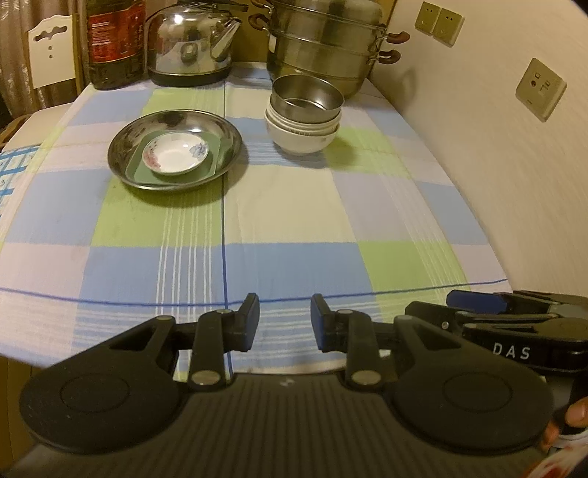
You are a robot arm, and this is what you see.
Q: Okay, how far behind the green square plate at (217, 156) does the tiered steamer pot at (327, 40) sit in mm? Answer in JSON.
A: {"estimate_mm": 67}
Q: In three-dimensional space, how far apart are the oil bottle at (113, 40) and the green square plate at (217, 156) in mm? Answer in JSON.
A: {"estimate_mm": 437}
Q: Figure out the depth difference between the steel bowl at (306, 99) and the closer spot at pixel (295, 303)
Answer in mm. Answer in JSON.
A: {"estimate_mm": 132}
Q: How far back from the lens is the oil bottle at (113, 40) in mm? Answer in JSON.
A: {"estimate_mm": 420}
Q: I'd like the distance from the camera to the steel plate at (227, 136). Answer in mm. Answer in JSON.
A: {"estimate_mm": 424}
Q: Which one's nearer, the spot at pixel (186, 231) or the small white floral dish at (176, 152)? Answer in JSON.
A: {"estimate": "spot at pixel (186, 231)"}
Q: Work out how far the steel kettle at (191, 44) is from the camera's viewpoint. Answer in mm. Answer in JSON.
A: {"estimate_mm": 488}
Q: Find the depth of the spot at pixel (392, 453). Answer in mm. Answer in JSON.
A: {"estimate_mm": 36}
